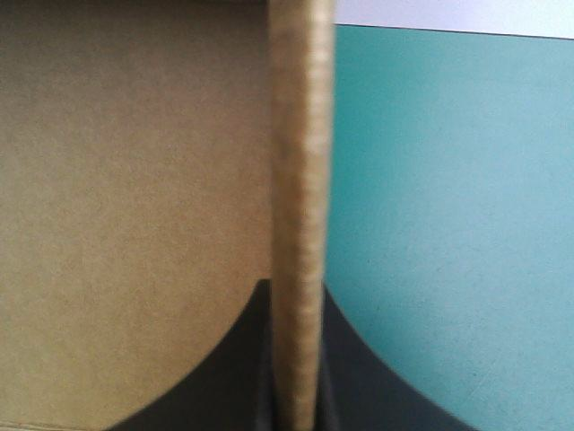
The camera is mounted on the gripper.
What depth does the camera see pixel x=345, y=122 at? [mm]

~437 millimeters

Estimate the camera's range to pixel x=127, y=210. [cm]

~17.3 centimeters

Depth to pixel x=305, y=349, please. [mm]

~70 millimeters

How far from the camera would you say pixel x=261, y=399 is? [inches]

~2.6 inches

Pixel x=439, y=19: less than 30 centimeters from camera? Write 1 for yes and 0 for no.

0

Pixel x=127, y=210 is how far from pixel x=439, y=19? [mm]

~403 millimeters

